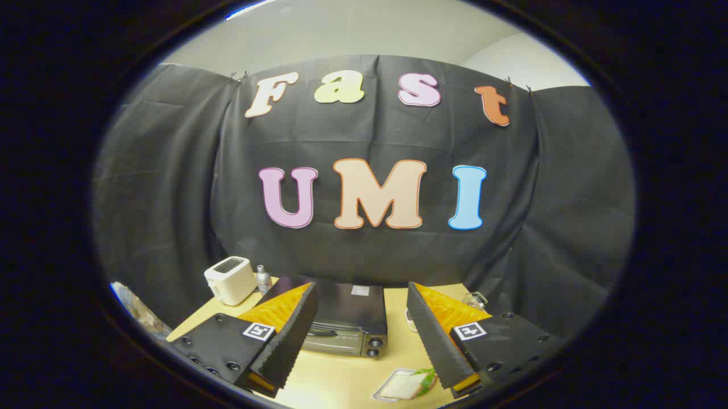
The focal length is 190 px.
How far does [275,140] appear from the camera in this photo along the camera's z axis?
708 millimetres

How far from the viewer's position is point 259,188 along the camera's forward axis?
75.4 centimetres

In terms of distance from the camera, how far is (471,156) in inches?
27.00

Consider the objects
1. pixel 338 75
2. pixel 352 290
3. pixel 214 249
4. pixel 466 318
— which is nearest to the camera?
pixel 466 318

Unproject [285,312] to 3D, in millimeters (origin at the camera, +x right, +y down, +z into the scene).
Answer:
(-50, 69, 89)

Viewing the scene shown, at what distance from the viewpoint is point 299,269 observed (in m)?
0.81

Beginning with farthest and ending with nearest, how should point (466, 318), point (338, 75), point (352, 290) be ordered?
point (338, 75) → point (352, 290) → point (466, 318)

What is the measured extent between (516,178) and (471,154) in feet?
0.98

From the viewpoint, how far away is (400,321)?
0.56 meters

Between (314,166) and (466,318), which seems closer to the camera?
(466,318)

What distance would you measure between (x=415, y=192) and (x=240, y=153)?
2.796ft

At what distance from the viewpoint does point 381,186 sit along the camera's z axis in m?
0.72

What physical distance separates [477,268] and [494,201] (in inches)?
15.05

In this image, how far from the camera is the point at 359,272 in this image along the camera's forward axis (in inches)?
31.32

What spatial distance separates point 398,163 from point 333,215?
35.4 cm

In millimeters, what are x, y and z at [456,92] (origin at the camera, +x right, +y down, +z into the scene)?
(418, -650, 631)

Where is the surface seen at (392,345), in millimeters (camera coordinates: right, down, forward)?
(76, 481, 436)

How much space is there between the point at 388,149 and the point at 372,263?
0.55 m

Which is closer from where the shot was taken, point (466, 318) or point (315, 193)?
point (466, 318)

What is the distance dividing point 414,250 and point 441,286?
0.28 metres

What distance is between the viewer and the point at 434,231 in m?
0.75

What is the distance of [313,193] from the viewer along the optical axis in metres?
0.74

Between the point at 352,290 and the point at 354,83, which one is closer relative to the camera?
the point at 352,290
